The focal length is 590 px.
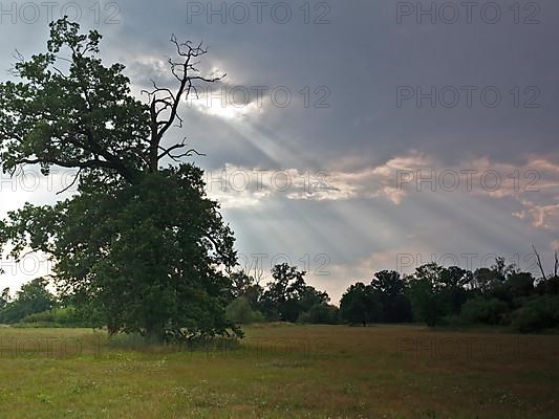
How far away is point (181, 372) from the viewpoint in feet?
78.9

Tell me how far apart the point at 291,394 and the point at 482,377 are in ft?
29.6

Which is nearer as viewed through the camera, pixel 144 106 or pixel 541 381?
pixel 541 381

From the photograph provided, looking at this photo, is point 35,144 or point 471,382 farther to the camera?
point 35,144

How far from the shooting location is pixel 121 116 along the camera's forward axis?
39.7 metres

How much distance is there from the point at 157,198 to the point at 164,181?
1257mm

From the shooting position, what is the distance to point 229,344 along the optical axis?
41.1 metres

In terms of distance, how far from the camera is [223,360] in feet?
97.9

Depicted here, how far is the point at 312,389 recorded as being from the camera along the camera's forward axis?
758 inches

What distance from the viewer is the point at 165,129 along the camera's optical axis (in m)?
42.5

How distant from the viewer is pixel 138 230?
3599 centimetres

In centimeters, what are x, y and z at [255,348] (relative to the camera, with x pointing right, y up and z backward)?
(-165, -950, -4013)

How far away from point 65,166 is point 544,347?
3587cm

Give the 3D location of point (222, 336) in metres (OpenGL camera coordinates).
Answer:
(-4.07, -9.16, -42.23)

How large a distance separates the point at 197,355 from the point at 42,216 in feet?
49.0

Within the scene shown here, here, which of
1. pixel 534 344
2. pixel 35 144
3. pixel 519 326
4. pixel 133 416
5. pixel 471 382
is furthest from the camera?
pixel 519 326

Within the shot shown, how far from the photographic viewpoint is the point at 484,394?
18.3 meters

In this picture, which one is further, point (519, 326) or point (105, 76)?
point (519, 326)

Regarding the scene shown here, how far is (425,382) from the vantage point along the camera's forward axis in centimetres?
2119

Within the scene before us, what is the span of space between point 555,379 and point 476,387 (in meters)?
4.33

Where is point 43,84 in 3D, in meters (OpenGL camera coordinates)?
(-15.53, 8.25, -38.86)

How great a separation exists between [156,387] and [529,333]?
64505 millimetres

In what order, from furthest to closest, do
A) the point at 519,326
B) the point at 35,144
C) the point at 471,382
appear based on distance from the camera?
the point at 519,326 → the point at 35,144 → the point at 471,382
